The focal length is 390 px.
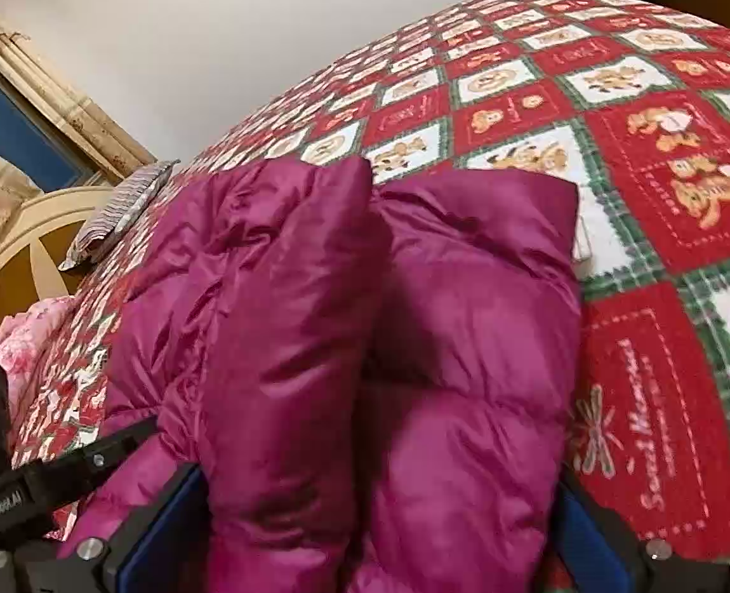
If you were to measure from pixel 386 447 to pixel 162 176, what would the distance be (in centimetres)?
179.0

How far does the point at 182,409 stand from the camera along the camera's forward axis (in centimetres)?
11.8

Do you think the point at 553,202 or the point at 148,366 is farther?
the point at 148,366

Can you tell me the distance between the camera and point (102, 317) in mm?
618

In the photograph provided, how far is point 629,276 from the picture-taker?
12.7 cm

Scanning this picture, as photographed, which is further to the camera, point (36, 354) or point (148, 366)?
point (36, 354)

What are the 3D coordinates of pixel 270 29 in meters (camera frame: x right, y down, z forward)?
(-0.493, -1.438, 1.669)

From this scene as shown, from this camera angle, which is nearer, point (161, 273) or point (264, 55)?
point (161, 273)

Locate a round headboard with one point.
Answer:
(20,240)

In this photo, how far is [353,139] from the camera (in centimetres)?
39.5

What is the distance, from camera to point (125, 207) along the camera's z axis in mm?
1322

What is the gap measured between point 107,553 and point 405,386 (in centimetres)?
8.7

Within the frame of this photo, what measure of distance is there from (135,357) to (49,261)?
1668 millimetres

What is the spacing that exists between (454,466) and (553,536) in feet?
0.137

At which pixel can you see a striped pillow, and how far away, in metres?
(122, 214), 1.293 metres

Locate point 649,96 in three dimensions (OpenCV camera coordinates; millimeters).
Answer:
(190, -147, 188)

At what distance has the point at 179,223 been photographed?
0.179 metres

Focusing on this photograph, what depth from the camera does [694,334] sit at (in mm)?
97

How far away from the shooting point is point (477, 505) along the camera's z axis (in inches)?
2.98
